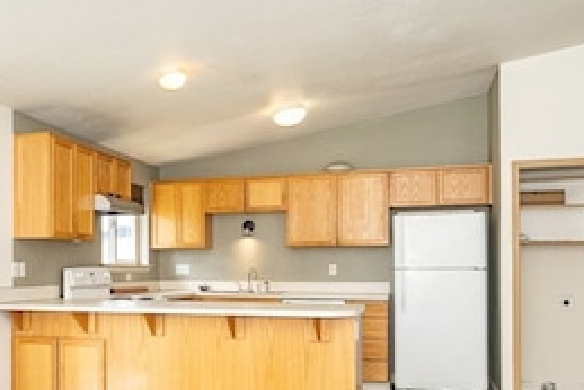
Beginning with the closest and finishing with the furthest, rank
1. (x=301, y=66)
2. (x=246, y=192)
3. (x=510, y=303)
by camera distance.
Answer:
(x=301, y=66)
(x=510, y=303)
(x=246, y=192)

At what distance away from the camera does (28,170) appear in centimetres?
441

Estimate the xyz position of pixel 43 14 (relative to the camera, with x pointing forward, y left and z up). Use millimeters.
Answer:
(3087, 1302, 949)

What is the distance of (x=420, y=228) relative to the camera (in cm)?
606

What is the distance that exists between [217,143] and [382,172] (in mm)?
1719

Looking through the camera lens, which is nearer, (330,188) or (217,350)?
(217,350)

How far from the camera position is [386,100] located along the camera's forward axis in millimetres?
6358

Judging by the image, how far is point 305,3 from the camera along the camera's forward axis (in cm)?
370

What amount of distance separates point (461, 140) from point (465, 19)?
96.3 inches

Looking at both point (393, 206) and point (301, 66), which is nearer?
point (301, 66)

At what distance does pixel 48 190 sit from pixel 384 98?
3348 millimetres

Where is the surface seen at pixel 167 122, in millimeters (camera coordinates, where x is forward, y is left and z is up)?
(5542, 1152, 655)

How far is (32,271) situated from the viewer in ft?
15.1

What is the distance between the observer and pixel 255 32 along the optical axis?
3.95 meters

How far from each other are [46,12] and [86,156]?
205 cm

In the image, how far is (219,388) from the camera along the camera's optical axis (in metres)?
4.08

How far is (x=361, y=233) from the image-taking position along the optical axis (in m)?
6.58

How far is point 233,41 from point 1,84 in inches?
62.5

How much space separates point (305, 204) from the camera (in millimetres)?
6681

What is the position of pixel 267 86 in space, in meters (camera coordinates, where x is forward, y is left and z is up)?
(5.13, 0.25, 0.86)

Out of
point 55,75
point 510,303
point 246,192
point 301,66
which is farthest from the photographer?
point 246,192

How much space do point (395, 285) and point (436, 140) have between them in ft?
5.58

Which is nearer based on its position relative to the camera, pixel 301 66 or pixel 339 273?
pixel 301 66
